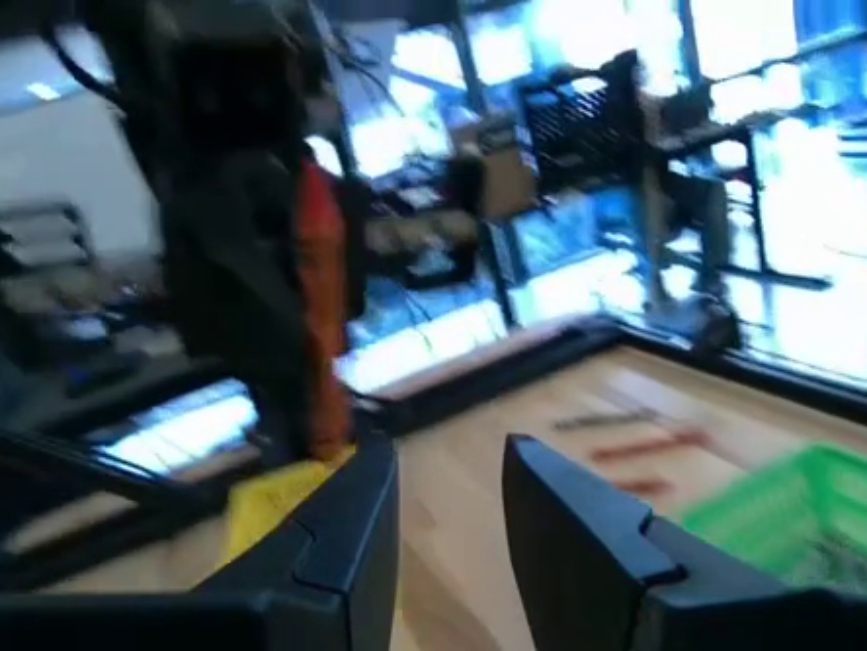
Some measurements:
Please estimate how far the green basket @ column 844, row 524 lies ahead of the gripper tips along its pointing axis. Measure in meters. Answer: That'd be 0.208 m.
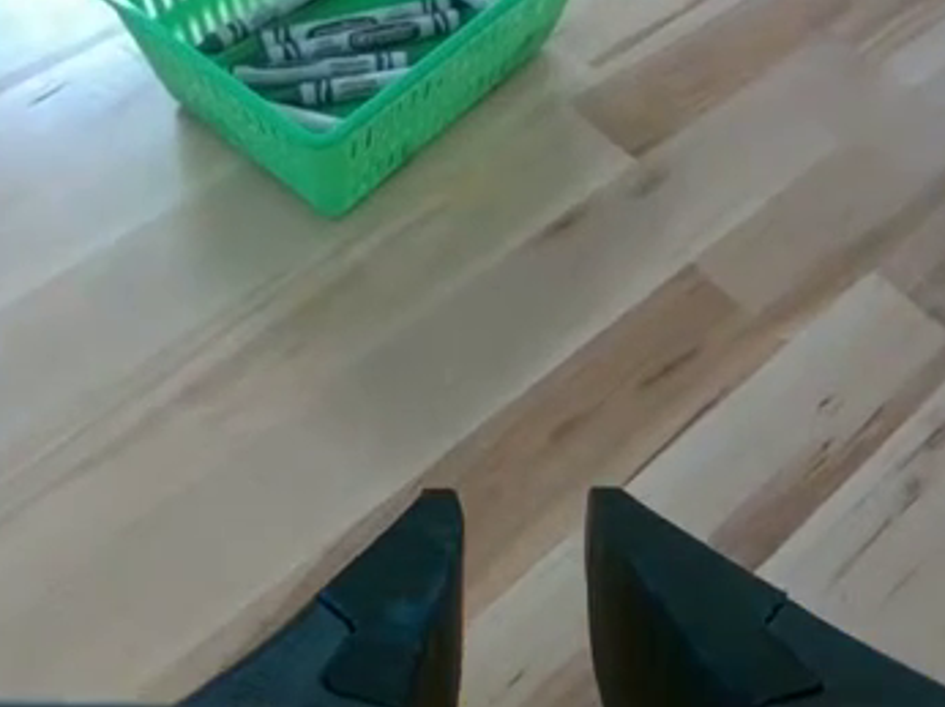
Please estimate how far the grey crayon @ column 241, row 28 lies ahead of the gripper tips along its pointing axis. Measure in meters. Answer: That'd be 0.273 m.
